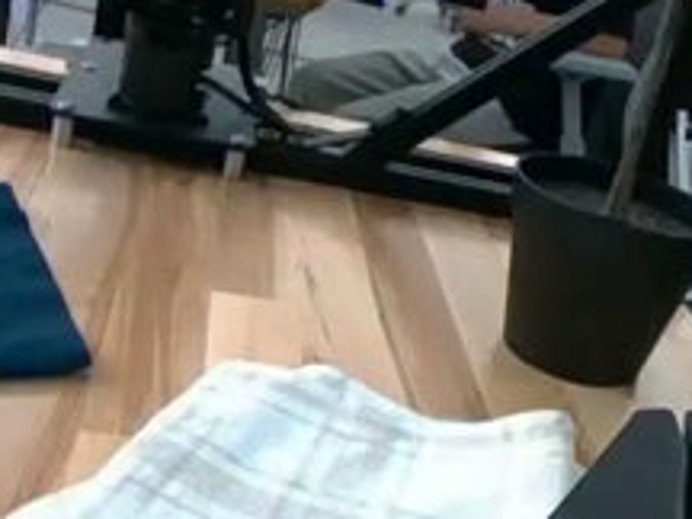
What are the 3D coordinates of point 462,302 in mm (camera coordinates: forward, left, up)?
(629, -72, -26)

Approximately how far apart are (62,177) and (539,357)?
1.013ft

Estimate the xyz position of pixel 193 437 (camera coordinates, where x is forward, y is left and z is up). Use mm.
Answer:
(404, 53, -66)

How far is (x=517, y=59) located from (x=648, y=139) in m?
0.178

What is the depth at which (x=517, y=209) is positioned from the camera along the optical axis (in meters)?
0.554

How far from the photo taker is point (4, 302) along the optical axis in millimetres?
511

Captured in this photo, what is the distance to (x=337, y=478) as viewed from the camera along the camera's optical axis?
1.314 ft

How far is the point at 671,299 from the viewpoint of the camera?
1.749 feet

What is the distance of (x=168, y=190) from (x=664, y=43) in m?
0.324

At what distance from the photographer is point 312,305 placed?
583 millimetres

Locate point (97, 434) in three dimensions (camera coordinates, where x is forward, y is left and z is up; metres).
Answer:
(0.435, 0.092, -0.068)

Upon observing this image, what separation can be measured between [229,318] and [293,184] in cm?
23.5

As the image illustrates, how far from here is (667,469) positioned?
0.278 feet

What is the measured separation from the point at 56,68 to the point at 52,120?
0.095m

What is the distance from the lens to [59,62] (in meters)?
0.853

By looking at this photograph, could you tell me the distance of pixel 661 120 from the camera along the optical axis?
23.20 inches

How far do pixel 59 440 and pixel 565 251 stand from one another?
0.816 ft

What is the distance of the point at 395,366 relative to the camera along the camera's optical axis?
1.759 feet
